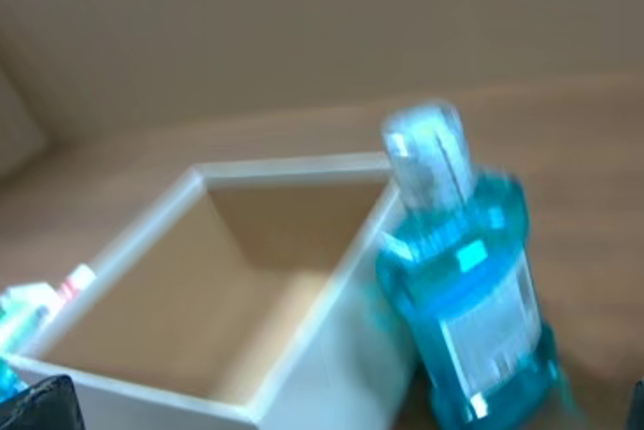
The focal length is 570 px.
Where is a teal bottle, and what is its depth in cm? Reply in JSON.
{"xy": [451, 265], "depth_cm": 24.0}
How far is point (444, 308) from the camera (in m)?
0.24
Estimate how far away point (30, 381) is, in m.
0.31
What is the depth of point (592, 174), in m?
0.46
